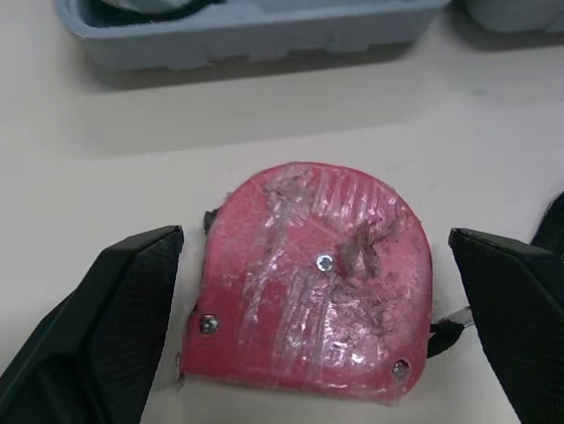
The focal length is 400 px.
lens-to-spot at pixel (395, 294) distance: 9.2 cm
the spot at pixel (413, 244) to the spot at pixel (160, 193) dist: 7.0 cm
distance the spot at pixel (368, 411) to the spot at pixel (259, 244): 4.8 cm
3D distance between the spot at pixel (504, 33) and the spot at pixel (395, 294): 10.7 cm
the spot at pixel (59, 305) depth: 6.7 cm
